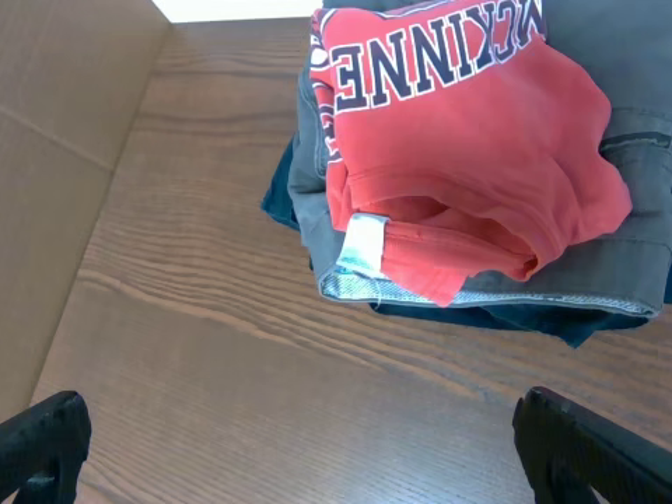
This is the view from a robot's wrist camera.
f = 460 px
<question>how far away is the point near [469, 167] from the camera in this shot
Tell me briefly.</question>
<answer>Roughly 27.1 cm from the viewpoint.</answer>
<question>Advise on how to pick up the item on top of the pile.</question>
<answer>Pinch a raised fold of the red fabric and lift gently, without catching the cloth underneath.</answer>
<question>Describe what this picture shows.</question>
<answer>A crumpled red garment with white lettering lies on folded dark grey and dark teal fabric on a brown wood-grain surface, with black gripper fingers at the bottom corners.</answer>
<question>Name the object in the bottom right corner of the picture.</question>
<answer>A black gripper finger</answer>
